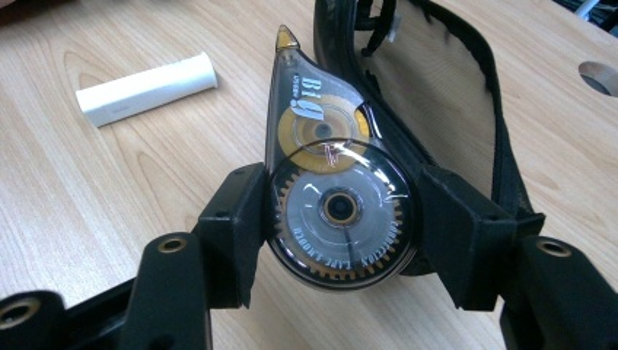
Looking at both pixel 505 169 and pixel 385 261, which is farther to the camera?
pixel 505 169

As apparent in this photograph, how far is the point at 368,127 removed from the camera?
0.350 feet

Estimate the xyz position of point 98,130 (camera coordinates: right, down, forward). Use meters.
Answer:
(-0.144, -0.030, 0.216)

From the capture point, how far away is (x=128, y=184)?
0.654 feet

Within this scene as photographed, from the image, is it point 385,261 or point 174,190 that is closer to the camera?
point 385,261

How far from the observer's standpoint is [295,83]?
4.68 inches

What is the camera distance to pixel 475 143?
25.2cm

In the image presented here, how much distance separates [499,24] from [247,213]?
38.5cm

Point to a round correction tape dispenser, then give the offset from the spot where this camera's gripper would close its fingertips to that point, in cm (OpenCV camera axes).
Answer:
(331, 197), offset (-0.2, 0.0, -2.1)

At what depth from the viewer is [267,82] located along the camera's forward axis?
0.843 feet

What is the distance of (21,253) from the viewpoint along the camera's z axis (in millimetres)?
172

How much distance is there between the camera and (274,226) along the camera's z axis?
0.091m

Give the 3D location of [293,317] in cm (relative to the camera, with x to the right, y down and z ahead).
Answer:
(-0.8, 7.8, 17.3)

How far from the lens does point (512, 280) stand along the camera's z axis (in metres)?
0.067

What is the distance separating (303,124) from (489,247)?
6.5cm

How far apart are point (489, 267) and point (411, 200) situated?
0.089 ft

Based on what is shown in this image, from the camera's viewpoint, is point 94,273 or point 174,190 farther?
point 174,190

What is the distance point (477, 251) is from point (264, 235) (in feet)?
0.182
